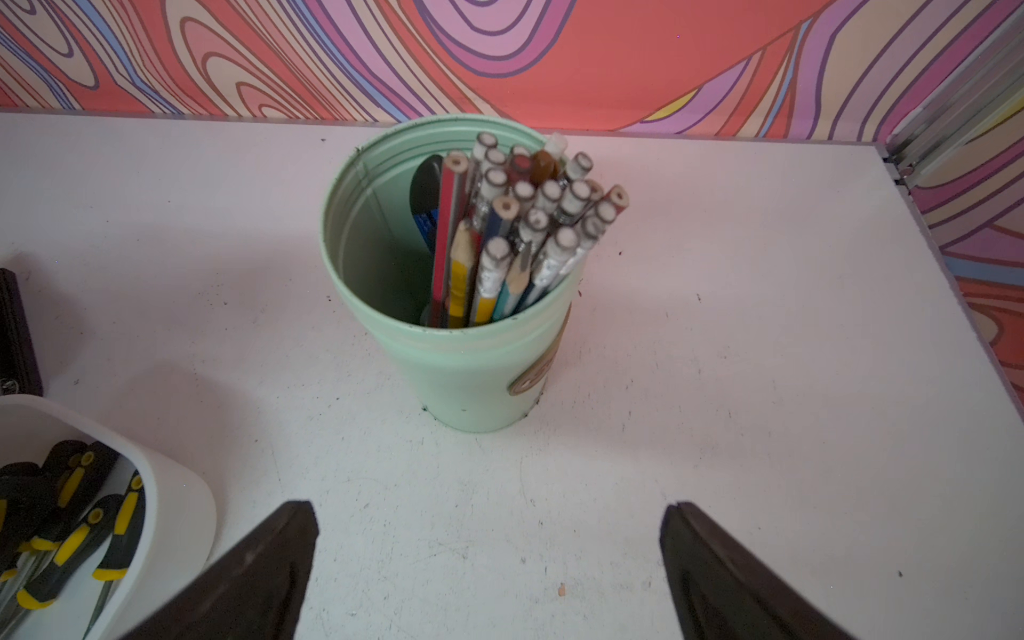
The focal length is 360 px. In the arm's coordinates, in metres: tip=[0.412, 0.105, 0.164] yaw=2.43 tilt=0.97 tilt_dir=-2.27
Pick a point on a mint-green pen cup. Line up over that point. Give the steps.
Mint-green pen cup: pixel (474, 372)
Going straight down, the gripper lands at: (501, 530)
Gap right in the picture ~ -0.010 m
Gap up in the picture ~ 0.052 m
Picture right, in the arm's axes = (cos(yaw), sin(yaw)) = (cos(2.43), sin(2.43)) = (-0.757, 0.653)
Picture up, in the arm's axes = (-sin(yaw), cos(yaw)) = (-0.653, -0.757)
Move = gap right * picture right + gap up * picture up = -0.010 * (-0.757, 0.653) + 0.052 * (-0.653, -0.757) = (-0.026, -0.046) m
Target = tip + move = (0.412, 0.105) + (-0.026, -0.046) = (0.386, 0.059) m
Length of the move = sqrt((-0.026)**2 + (-0.046)**2) = 0.053 m
Lined up before moving (within 0.02 m)? 0.053 >= 0.02, so no
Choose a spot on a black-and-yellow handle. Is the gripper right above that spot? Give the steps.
Black-and-yellow handle: pixel (94, 527)
Going straight down, the gripper lands at: (501, 530)
Gap right in the picture ~ -0.259 m
Gap up in the picture ~ -0.003 m
Picture right, in the arm's axes = (cos(yaw), sin(yaw)) = (cos(2.43), sin(2.43)) = (-0.757, 0.653)
Picture up, in the arm's axes = (-sin(yaw), cos(yaw)) = (-0.653, -0.757)
Move = gap right * picture right + gap up * picture up = -0.259 * (-0.757, 0.653) + (-0.003) * (-0.653, -0.757) = (0.198, -0.167) m
Target = tip + move = (0.412, 0.105) + (0.198, -0.167) = (0.610, -0.062) m
Length of the move = sqrt(0.198**2 + (-0.167)**2) = 0.259 m
Lined up (within 0.02 m)? 0.259 >= 0.02, so no
